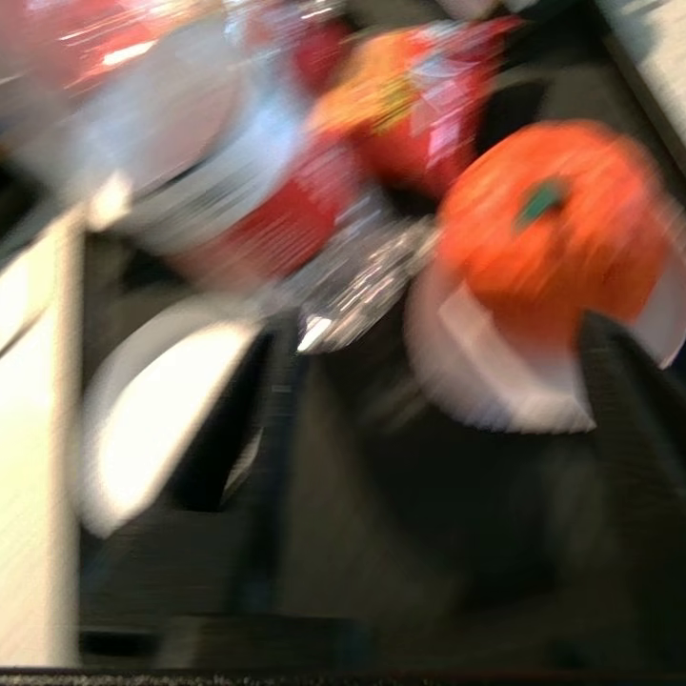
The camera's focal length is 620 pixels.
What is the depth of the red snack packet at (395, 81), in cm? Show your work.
Actual span ≈ 7.0 cm
Endpoints: (348, 65), (481, 111)
Span in pixels = √((481 − 348)² + (111 − 65)²) = 141 px
Depth = focal length × actual span ÷ span in pixels = 620 × 7.0 ÷ 141 = 30.8 cm
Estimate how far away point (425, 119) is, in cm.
28.5
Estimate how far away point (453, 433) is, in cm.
25.6
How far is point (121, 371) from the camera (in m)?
0.331
